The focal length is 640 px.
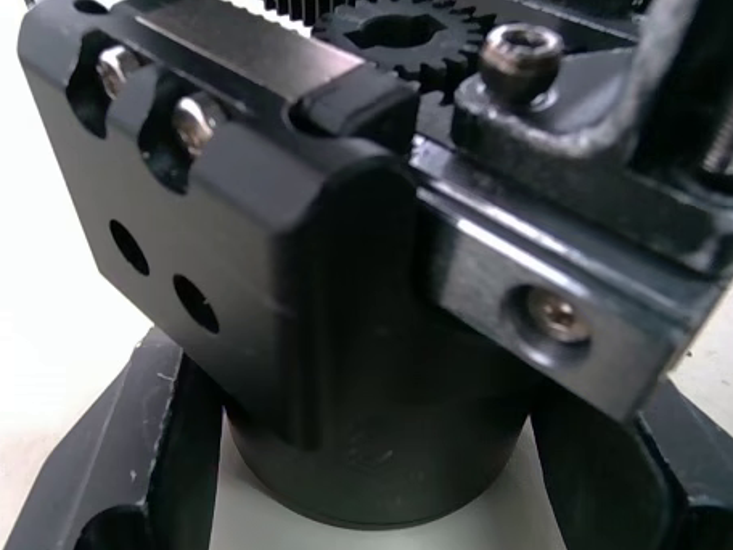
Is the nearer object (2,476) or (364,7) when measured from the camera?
(364,7)

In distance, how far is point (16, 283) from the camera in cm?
11.4

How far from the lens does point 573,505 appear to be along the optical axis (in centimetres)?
7.5

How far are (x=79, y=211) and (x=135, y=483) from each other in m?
0.03

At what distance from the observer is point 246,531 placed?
8.8 centimetres

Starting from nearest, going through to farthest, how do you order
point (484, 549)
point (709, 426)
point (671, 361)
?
point (671, 361) → point (709, 426) → point (484, 549)

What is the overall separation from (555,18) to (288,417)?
0.152ft

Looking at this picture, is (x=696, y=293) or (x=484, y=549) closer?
(x=696, y=293)

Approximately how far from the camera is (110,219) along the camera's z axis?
5.6 cm

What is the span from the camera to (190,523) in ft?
0.22

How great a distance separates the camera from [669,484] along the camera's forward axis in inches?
2.42

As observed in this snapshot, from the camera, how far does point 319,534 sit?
0.09 metres

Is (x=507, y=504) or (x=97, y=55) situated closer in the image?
(x=97, y=55)

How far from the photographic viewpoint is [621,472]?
0.07 m

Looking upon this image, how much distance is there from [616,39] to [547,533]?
0.211 ft

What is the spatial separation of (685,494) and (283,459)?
0.04m

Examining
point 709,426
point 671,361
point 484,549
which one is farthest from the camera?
point 484,549

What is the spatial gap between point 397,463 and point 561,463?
0.02m

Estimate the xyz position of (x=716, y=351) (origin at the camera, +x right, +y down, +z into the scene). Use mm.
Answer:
(60, 13, 113)

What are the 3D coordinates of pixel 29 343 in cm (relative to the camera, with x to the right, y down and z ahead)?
(-5.8, 1.2, 10.6)

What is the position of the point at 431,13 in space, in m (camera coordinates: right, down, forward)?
(0.006, -0.025, 0.062)

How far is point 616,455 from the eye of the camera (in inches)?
2.67

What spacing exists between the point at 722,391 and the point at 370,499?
0.07 metres
